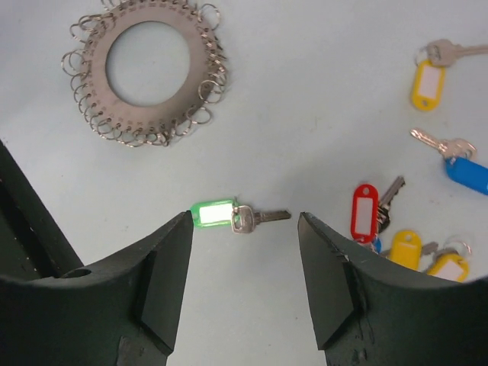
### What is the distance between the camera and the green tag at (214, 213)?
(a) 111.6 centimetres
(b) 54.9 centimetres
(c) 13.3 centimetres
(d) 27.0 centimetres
d

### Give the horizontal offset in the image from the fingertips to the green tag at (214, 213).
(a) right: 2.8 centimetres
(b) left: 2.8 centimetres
b

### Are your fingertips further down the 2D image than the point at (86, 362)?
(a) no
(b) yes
a

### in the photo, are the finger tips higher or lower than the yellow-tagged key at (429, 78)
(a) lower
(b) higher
a

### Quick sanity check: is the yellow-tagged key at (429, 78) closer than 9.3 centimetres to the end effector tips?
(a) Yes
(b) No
b

